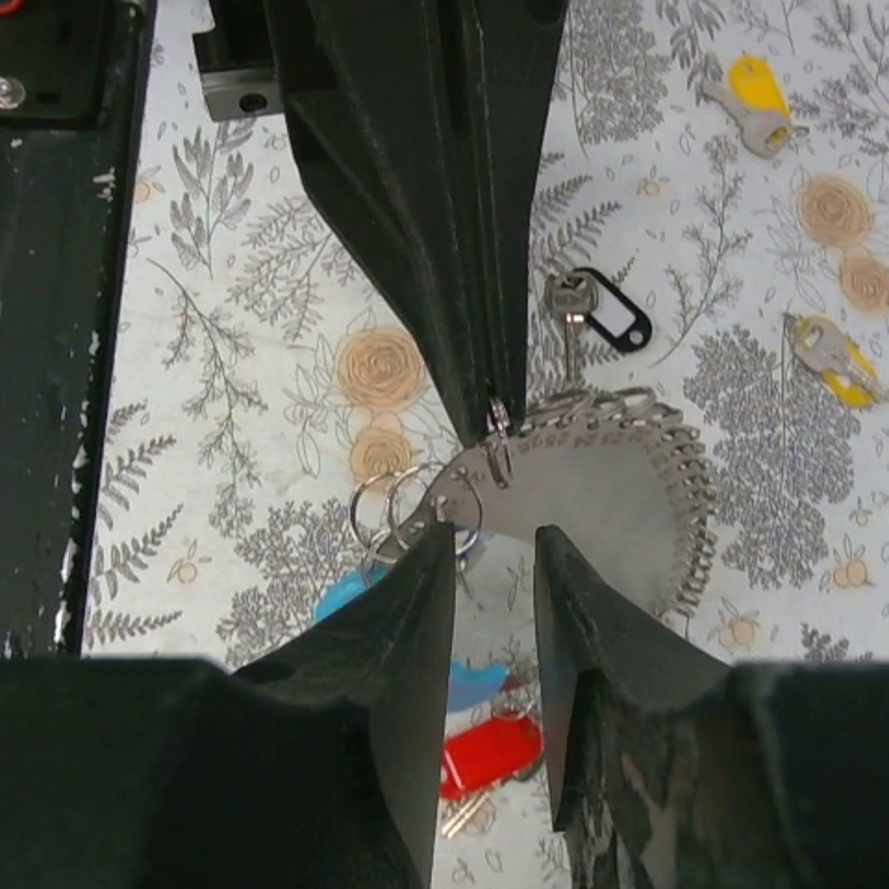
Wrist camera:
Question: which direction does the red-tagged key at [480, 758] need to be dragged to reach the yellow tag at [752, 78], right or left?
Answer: right

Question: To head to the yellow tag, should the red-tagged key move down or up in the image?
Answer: up

